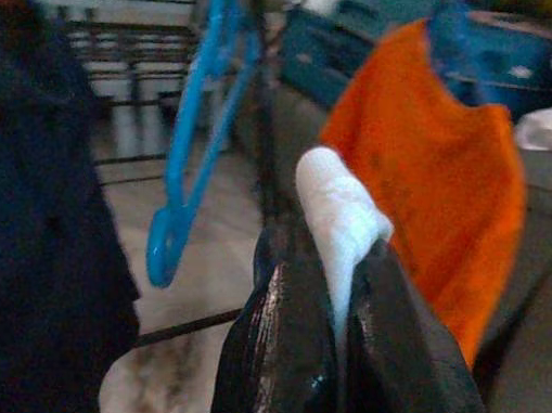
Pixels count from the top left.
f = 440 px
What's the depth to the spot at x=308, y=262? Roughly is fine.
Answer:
The range from the camera to the spot at x=308, y=262 is 3 inches.
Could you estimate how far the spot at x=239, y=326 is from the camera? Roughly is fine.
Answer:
From the look of it, the spot at x=239, y=326 is 3 inches from the camera.
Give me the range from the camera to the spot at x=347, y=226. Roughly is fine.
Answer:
In camera coordinates, the spot at x=347, y=226 has a depth of 3 inches.
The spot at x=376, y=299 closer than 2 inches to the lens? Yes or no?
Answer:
no
